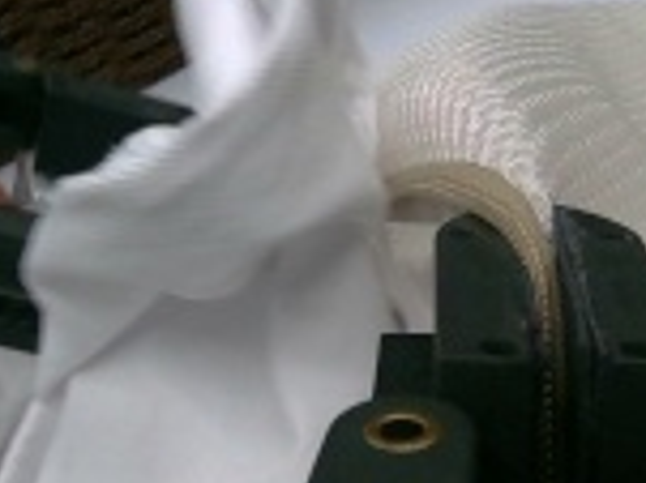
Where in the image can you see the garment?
[228,185]

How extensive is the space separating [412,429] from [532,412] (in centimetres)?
1.3

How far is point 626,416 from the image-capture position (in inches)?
2.93

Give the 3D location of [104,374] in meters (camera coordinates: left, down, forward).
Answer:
(0.035, 0.022, 0.156)

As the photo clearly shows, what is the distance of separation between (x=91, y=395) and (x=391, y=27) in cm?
27.6

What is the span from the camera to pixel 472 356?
78mm

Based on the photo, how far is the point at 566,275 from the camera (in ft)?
0.305

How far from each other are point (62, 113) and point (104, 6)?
188mm

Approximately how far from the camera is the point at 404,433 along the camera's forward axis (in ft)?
0.240

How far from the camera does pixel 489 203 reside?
12.1cm

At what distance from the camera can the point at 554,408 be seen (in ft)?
0.288

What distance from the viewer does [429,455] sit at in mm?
68

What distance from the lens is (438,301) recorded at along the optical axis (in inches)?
3.48

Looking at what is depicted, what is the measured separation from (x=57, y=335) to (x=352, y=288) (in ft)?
0.152

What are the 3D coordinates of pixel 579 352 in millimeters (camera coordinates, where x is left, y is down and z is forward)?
(-23, 10, 82)
